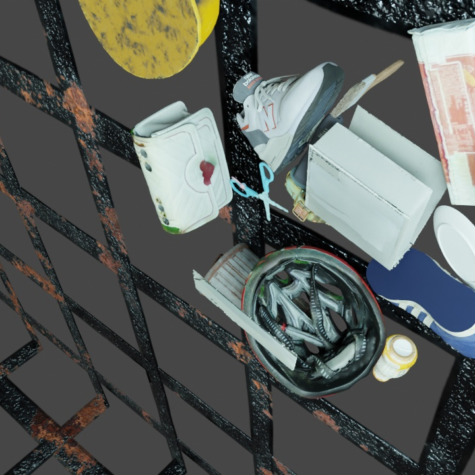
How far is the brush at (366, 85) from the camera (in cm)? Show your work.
Opposite edges: (330, 115), (399, 59)
Physical span parallel to the image plane: about 10.1 cm
Span in the image = sqrt((399 - 330)^2 + (115 - 59)^2) = 89 px
Focal length: about 610 px
Depth = focal length * physical span / span in the image = 610 * 10.1 / 89 = 69.2 cm
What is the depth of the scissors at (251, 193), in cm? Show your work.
Opposite edges: (261, 161), (284, 212)
Physical span parallel to the image plane: about 9.7 cm
Span in the image = sqrt((284 - 261)^2 + (212 - 161)^2) = 56 px
Depth = focal length * physical span / span in the image = 610 * 9.7 / 56 = 105.7 cm
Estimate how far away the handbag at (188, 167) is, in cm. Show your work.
Opposite edges: (165, 106), (206, 224)
Physical span parallel to the image plane: about 21.7 cm
Span in the image = sqrt((206 - 165)^2 + (224 - 106)^2) = 125 px
Depth = focal length * physical span / span in the image = 610 * 21.7 / 125 = 105.9 cm
